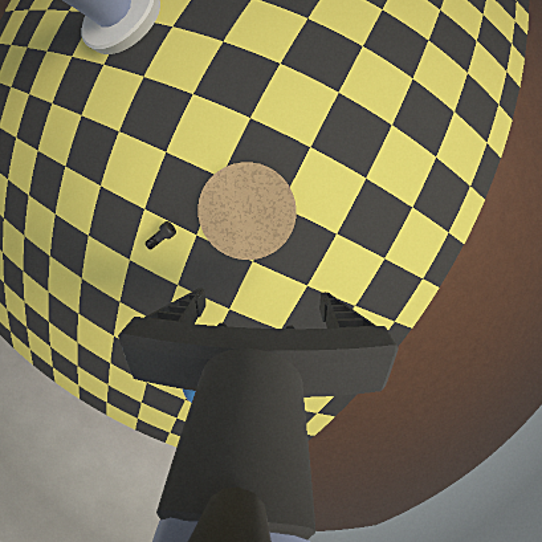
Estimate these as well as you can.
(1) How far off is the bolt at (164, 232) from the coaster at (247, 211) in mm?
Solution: 77
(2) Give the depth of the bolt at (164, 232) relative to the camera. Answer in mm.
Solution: 218
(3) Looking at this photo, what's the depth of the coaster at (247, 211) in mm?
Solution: 222
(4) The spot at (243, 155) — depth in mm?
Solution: 207
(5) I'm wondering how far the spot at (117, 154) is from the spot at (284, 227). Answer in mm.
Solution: 178
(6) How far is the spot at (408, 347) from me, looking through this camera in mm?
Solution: 1152
